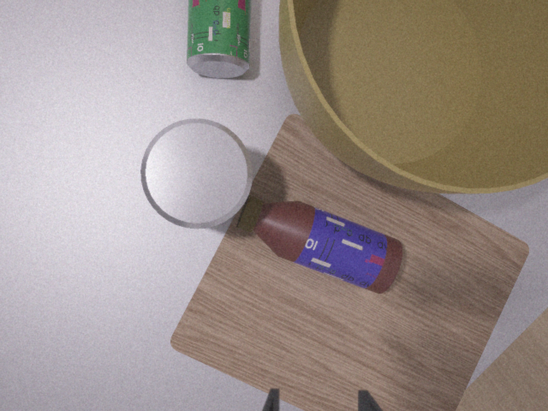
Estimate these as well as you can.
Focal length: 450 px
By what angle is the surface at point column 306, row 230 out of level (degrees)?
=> 7
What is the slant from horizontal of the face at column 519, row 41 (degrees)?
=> 70
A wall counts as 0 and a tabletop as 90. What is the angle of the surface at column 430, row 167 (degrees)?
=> 23
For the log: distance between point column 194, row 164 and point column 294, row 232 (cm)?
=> 11
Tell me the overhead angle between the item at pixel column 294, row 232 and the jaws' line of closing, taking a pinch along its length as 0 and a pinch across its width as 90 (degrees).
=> 20
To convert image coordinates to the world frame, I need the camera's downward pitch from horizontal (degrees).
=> 82
